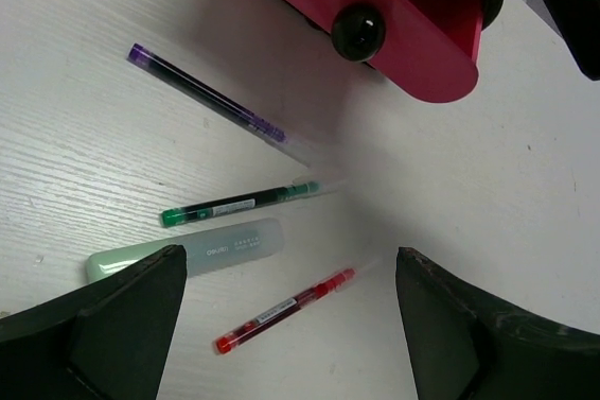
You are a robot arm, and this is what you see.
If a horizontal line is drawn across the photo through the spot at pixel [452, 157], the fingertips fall below it.
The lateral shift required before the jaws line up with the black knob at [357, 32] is 3.3 cm to the right.
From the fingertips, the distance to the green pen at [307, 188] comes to 15.5 cm.
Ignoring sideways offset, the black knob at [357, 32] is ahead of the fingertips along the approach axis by 13.3 cm.
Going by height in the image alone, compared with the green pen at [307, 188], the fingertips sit lower.
